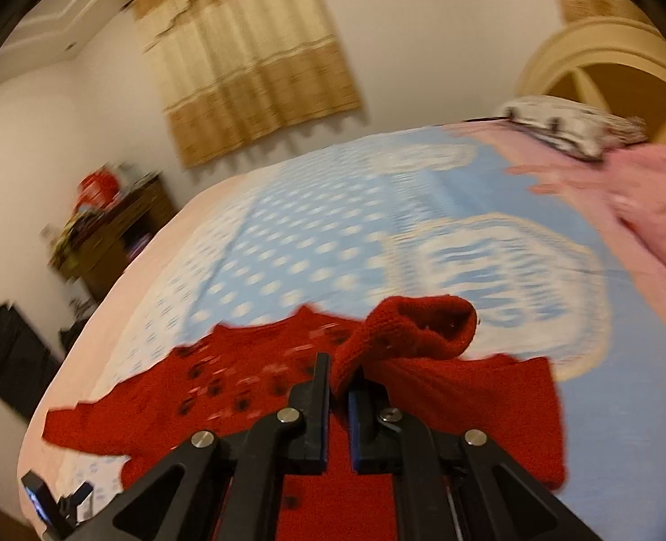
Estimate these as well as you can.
Q: Of the point at 230,285 and the point at 308,411, which has the smaller depth?
A: point at 308,411
Q: is the camera less than 40 in away from the point at 472,205
A: yes
Q: Which sits further from the lens, the point at 444,152 or the point at 520,370?
A: point at 444,152
Q: Which is farther away in this picture, the point at 261,155 or the point at 320,505?
A: point at 261,155
